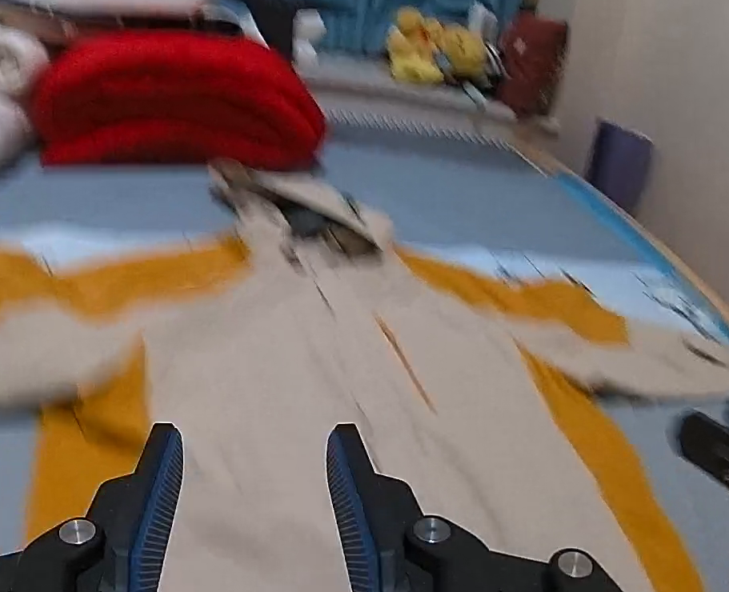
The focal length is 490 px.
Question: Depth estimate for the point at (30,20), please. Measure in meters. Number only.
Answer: 0.691

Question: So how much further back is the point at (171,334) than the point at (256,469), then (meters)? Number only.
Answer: 0.105

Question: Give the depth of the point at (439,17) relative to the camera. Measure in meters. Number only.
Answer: 1.976

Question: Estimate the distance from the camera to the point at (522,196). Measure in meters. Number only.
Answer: 1.207

